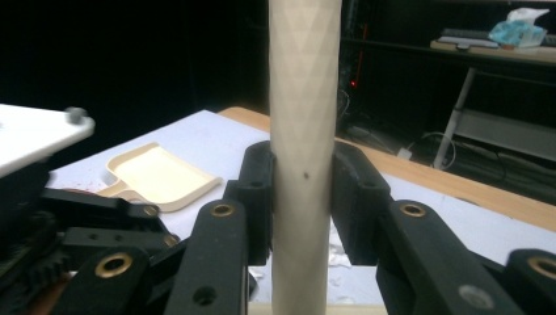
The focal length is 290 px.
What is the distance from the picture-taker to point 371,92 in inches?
74.73

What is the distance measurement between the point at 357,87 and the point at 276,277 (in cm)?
201.4

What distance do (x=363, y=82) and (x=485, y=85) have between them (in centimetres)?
71.5

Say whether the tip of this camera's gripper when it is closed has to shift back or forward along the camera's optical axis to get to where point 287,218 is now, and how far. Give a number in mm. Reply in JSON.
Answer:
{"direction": "back", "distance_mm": 18}

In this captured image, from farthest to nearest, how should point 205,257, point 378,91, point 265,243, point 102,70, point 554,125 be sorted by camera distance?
point 378,91, point 554,125, point 102,70, point 265,243, point 205,257

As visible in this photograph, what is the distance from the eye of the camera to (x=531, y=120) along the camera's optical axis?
1.336 meters

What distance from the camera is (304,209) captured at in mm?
92

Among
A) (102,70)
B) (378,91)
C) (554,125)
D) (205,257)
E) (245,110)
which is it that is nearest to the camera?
(205,257)

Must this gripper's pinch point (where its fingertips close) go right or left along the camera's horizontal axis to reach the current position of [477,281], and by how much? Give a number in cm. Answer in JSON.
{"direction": "right", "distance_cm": 2.7}

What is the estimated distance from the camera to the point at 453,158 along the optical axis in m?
1.479

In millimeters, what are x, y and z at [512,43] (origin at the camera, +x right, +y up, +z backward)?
(856, 413, -1032)

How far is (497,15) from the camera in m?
1.211

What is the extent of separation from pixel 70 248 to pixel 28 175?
4.1 cm

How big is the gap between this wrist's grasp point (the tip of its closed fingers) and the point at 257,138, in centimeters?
44.1

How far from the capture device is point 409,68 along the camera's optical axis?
64.37 inches

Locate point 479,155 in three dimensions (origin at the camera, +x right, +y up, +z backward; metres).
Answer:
(1.192, 0.010, -1.671)

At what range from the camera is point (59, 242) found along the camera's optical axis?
0.404 ft

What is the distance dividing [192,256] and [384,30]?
6.028 feet

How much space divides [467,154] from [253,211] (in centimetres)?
195.9

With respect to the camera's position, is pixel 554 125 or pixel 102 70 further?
pixel 554 125

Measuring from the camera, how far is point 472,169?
64.28 inches

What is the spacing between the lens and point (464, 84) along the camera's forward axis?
55.02 inches

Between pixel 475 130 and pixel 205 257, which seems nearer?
pixel 205 257

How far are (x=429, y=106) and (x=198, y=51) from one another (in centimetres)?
126.8

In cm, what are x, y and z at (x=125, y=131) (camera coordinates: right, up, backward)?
(-52.1, 8.7, -97.2)

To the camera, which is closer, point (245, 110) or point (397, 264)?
point (397, 264)

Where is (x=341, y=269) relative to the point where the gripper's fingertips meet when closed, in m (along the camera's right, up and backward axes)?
(0.059, -0.113, -0.190)
